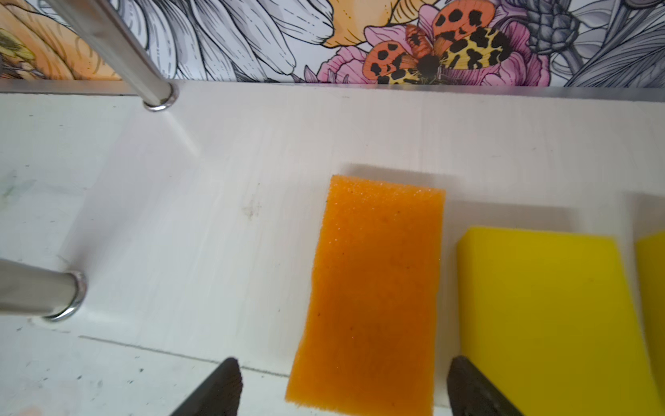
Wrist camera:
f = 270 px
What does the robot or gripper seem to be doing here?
It seems to be reaching to pick up the orange sponge-like piece.
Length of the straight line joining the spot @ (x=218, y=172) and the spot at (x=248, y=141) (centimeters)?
Somewhere around 3.2 centimeters.
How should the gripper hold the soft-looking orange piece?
Gently, by its two long sides
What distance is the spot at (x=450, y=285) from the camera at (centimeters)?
Looks like 15.7 centimeters.
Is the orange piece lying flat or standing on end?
Lying flat
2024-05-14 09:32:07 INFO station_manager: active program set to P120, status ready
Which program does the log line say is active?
P120
